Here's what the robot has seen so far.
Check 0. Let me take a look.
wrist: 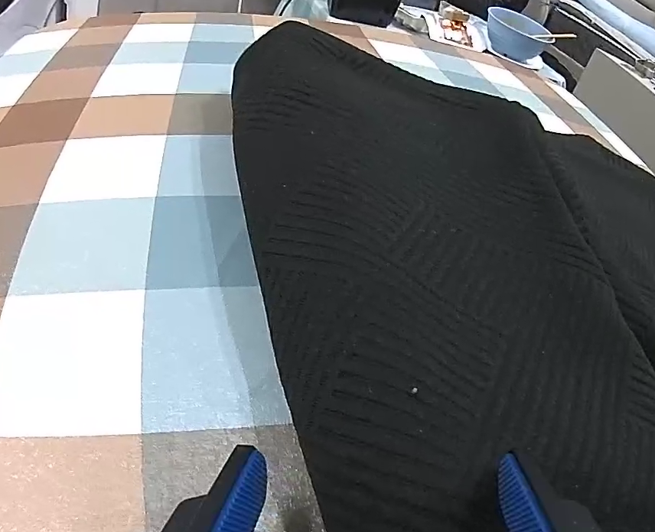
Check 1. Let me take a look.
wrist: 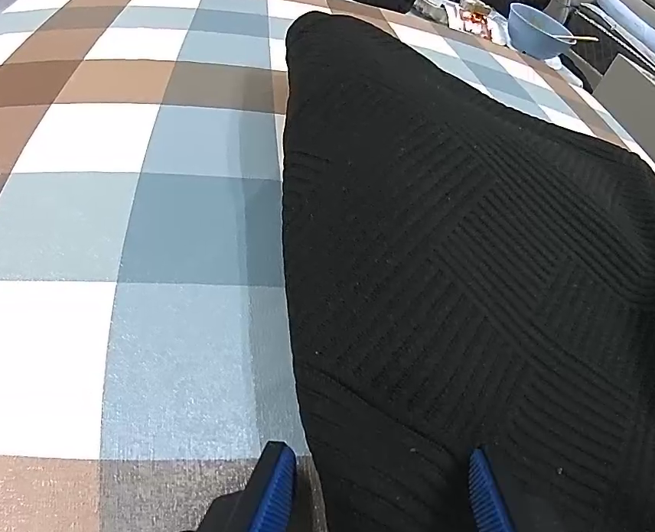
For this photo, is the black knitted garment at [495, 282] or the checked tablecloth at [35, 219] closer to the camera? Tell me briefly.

The black knitted garment is nearer.

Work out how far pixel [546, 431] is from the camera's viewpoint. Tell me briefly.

129 millimetres or so.

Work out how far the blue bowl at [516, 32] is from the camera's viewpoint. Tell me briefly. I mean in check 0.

It's 986 millimetres away.

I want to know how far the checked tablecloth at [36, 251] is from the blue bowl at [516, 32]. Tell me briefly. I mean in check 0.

~1134 millimetres

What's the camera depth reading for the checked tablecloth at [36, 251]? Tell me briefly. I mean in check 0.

Around 205 millimetres.

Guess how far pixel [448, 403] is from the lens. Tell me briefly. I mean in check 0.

132 millimetres.

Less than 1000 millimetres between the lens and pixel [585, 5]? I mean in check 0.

no

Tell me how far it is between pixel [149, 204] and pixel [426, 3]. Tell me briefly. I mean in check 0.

Approximately 1169 millimetres.

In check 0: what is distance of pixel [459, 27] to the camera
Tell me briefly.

Roughly 1004 millimetres.

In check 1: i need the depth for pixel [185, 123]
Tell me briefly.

That's 251 millimetres.

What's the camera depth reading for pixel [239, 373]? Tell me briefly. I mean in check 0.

I'd say 180 millimetres.

